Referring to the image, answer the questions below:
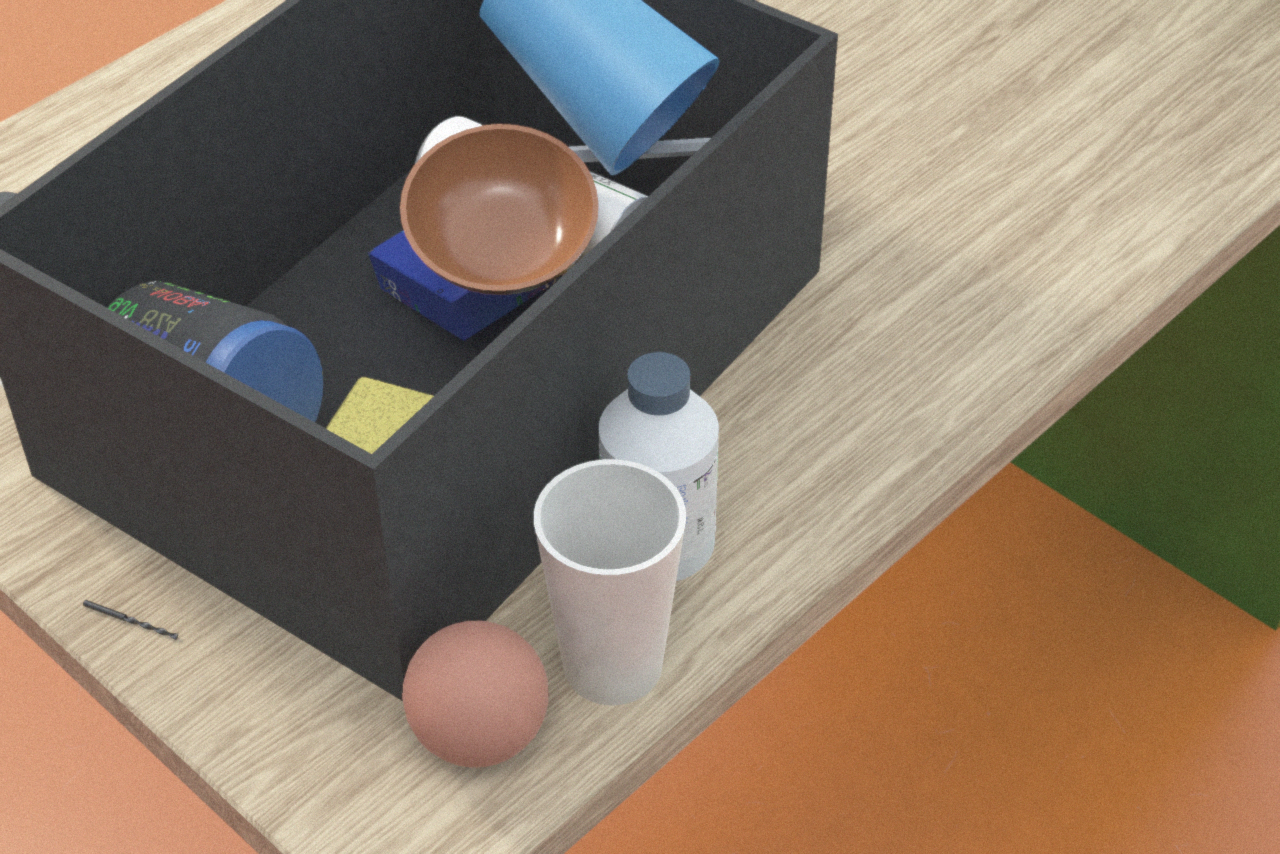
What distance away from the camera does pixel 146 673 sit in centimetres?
104.2

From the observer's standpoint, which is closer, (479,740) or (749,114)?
(479,740)

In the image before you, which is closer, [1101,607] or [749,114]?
[749,114]

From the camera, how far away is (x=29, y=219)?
3.399 ft

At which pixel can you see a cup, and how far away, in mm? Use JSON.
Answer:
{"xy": [611, 603], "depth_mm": 957}

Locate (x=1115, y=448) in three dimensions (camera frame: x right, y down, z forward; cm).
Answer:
(42.2, 1.9, 187.4)

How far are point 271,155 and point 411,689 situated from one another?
1.165 ft

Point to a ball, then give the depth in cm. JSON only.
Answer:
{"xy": [475, 693], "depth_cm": 95.7}

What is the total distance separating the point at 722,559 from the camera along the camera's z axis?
1091mm

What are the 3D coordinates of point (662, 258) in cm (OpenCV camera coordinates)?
(1.1, -8.4, 105.5)

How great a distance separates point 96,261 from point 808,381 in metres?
0.39

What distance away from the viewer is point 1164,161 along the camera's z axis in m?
1.31

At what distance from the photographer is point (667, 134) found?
123.7 centimetres

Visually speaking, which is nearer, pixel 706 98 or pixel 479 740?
pixel 479 740

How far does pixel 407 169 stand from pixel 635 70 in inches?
11.03

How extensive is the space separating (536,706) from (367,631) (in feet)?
0.31

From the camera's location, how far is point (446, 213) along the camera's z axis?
1.10 metres

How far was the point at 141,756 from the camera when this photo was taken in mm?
1766

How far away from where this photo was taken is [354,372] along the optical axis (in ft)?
3.87
